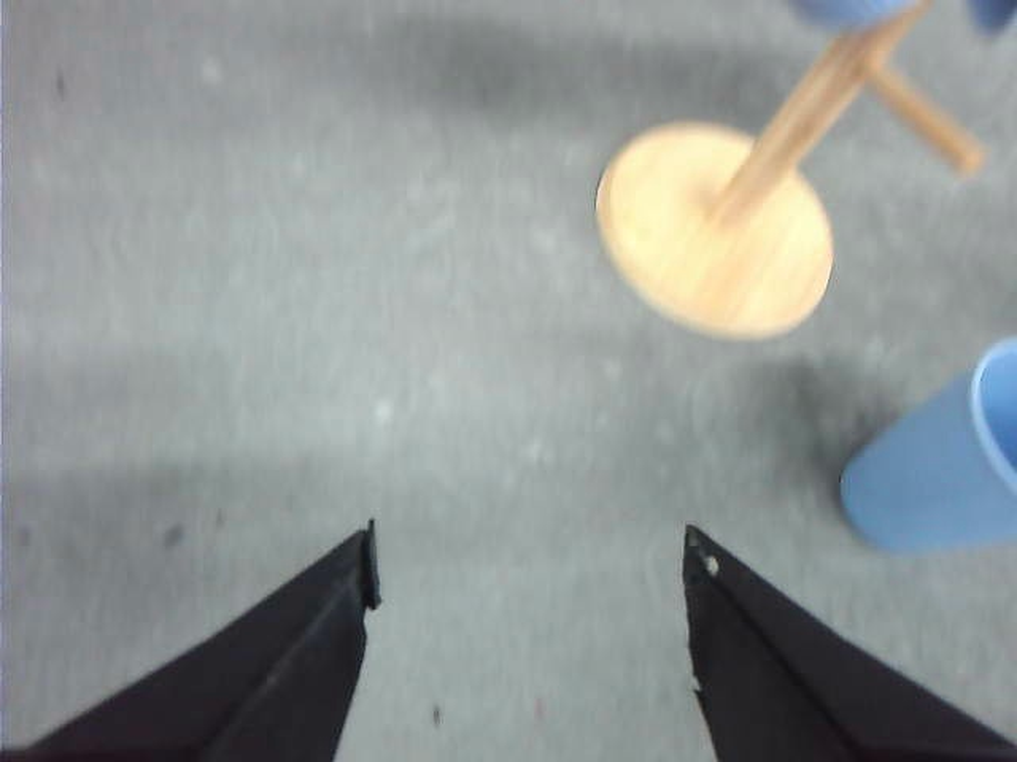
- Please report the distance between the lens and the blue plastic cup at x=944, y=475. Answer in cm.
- approx. 30.9 centimeters
